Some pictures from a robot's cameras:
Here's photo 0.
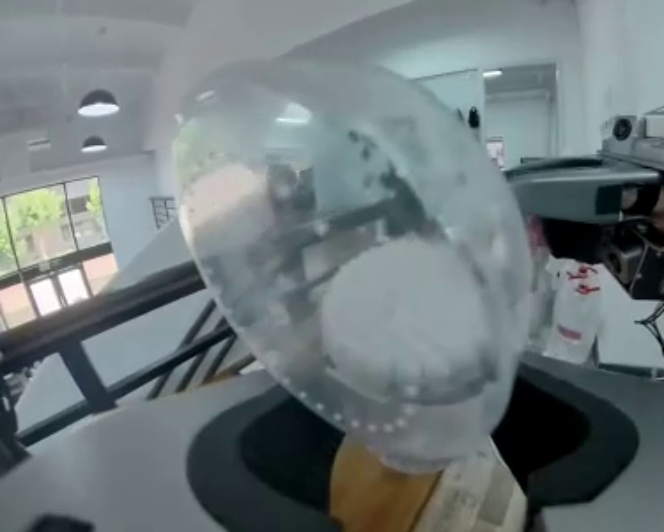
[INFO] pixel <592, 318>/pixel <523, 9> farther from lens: pixel <523, 9>
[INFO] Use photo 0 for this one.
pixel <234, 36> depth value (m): 2.15
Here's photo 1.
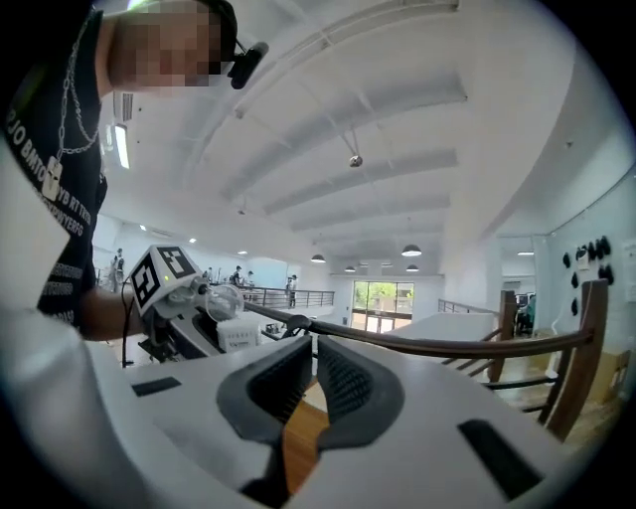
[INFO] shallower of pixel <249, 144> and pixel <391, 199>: pixel <249, 144>
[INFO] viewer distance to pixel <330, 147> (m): 2.36
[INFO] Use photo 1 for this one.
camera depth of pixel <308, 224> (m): 5.40
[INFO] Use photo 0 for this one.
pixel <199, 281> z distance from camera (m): 0.75
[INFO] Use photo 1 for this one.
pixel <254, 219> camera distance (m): 4.96
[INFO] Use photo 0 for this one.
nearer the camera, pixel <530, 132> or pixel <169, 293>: pixel <169, 293>
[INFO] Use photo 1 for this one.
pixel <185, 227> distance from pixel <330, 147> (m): 4.46
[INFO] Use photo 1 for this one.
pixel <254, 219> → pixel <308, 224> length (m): 1.92
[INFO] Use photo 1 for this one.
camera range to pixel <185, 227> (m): 3.58
